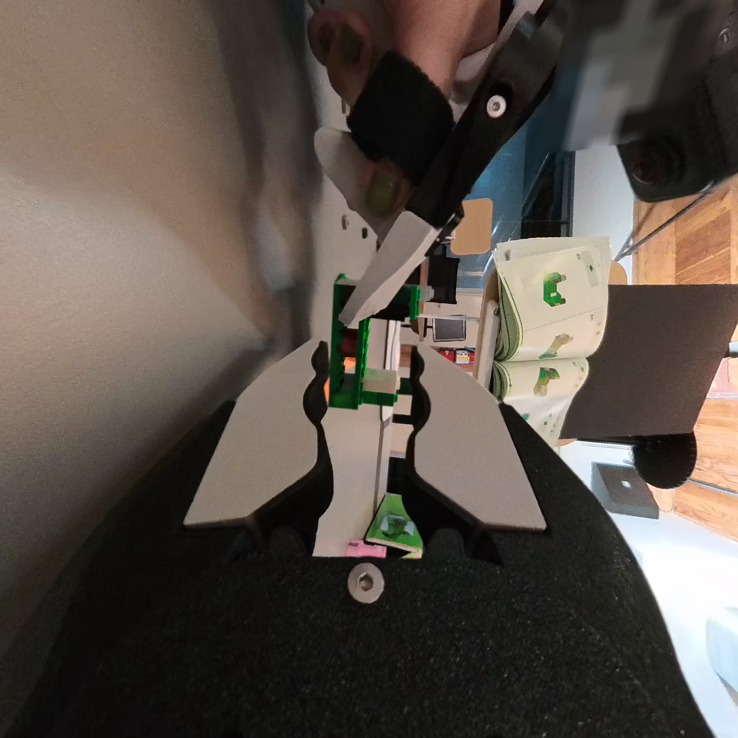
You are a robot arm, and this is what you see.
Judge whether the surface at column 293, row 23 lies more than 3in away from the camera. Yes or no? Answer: yes
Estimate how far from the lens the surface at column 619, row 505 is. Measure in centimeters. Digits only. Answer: 304.6
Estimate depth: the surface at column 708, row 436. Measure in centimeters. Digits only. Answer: 291.8
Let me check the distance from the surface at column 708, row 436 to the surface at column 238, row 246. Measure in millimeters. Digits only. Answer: 4350
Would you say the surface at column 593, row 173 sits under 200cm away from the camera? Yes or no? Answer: no
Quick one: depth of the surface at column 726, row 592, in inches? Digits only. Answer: 83.8
